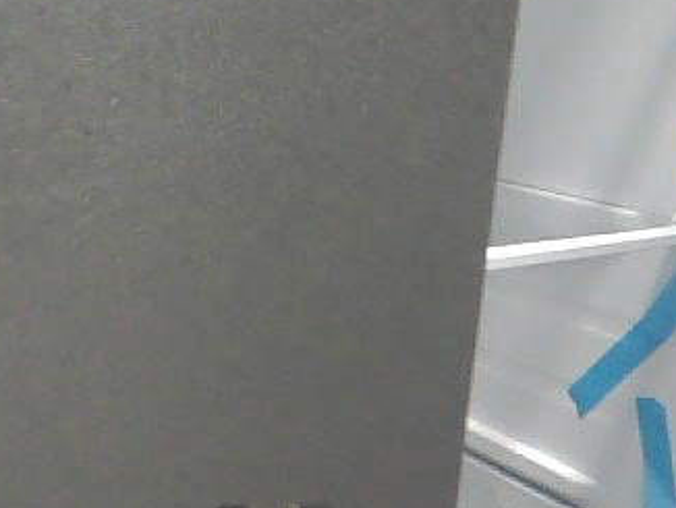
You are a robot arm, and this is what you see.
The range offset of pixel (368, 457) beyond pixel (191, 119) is 0.064 meters.
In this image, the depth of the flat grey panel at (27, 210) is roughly 0.234 meters.
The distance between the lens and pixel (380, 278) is 0.307 meters.
